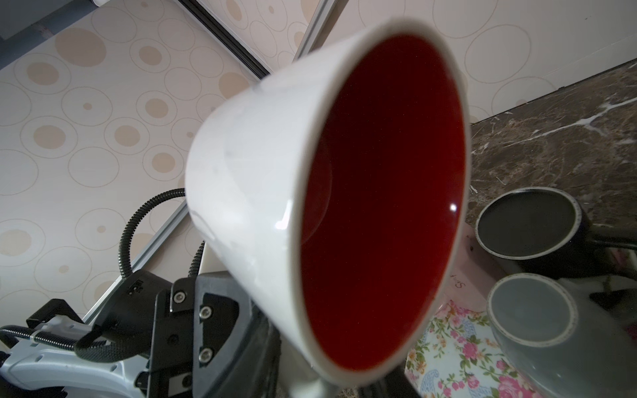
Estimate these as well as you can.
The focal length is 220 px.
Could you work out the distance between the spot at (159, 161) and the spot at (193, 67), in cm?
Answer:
31.6 centimeters
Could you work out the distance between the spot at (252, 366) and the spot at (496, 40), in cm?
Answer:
59.5 centimeters
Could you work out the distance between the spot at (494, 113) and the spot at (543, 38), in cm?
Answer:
14.8 centimeters
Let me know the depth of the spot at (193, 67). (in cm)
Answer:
73.3 centimeters
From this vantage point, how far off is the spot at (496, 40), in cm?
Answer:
41.8 centimeters
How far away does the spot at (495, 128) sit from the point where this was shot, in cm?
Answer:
45.2 centimeters
